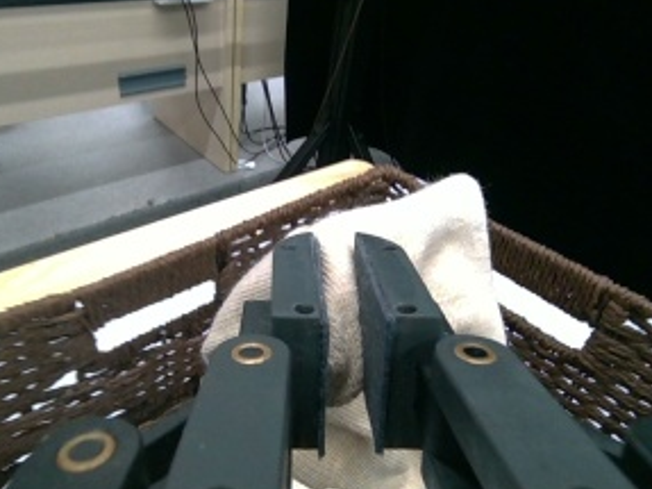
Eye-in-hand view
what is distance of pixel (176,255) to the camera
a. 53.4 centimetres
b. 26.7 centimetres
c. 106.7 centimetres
b. 26.7 centimetres
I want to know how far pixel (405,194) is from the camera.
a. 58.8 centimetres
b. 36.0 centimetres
b. 36.0 centimetres
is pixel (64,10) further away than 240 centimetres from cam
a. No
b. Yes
a. No
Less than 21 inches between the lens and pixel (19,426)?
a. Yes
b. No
a. Yes
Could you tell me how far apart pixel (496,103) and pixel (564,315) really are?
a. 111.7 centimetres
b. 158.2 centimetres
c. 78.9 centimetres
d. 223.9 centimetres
a. 111.7 centimetres
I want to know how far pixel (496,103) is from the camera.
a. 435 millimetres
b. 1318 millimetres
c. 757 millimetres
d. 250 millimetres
b. 1318 millimetres
